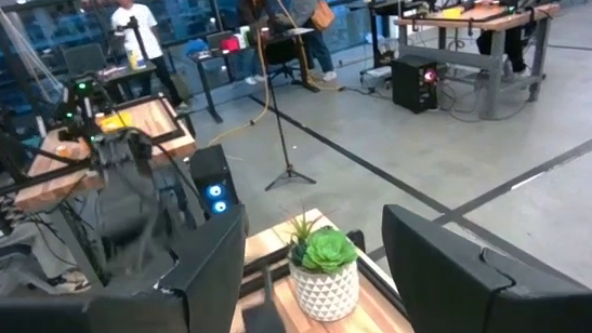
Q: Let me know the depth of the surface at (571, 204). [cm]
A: about 212.9 cm
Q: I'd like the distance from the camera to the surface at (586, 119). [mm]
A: about 2970 mm
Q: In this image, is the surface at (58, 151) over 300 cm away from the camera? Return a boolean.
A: false
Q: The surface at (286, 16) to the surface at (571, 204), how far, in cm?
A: about 385.4 cm
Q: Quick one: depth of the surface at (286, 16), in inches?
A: about 185.1 in
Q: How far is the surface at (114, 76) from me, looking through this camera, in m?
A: about 2.992 m
